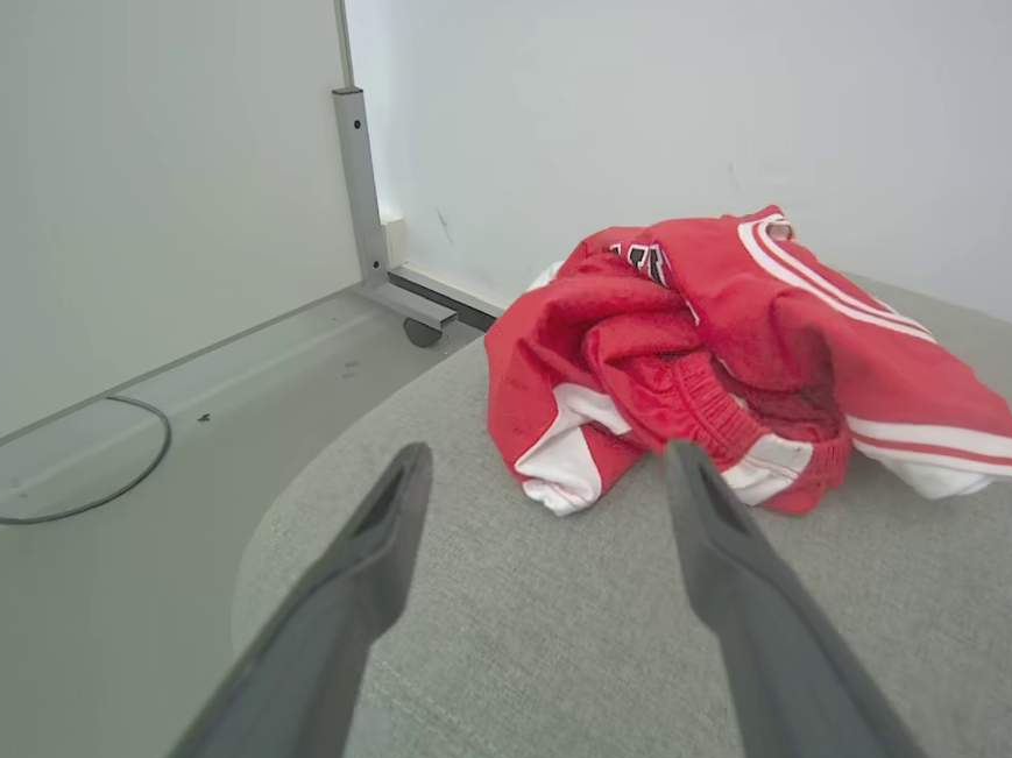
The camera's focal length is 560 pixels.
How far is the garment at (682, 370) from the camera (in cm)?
26.5
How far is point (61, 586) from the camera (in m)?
0.637
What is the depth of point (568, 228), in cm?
82.0
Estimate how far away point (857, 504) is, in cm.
26.1
